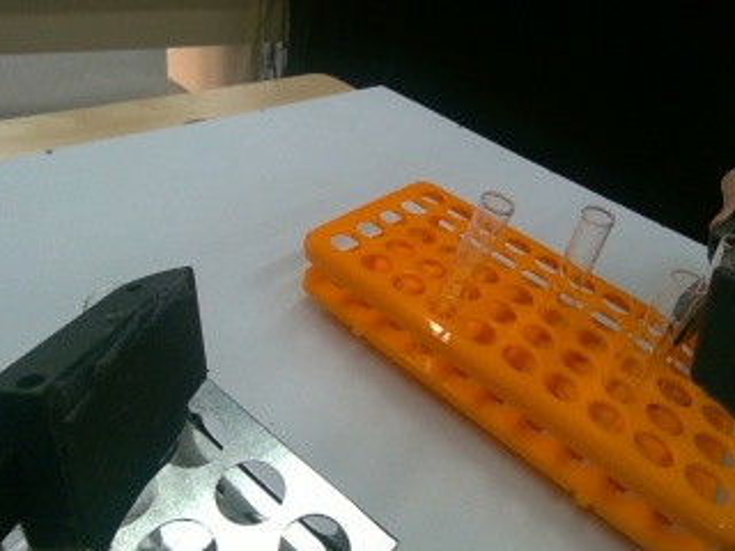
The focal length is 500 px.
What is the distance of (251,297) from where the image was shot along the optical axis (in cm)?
30.3

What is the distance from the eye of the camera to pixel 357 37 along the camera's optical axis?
55.48 inches

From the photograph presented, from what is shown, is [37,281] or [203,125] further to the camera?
[203,125]

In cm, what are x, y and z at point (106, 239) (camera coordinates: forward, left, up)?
(31.9, 16.2, 2.2)

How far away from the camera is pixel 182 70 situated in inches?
84.52

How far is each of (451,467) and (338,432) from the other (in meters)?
0.057

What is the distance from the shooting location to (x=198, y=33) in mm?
1659

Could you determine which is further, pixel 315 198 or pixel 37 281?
pixel 315 198

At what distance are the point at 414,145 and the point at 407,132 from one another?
0.108 ft

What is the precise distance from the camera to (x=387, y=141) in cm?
51.2

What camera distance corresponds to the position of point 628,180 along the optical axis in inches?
40.54

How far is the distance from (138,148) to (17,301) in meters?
0.185

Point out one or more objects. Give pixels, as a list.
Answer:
- held tube (731, 260)

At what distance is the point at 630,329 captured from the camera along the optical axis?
0.269 m

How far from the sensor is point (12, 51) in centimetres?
134.5

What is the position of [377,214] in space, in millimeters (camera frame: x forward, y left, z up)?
(309, -7, 38)

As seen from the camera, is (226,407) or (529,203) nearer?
(226,407)

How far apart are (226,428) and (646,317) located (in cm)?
17.2
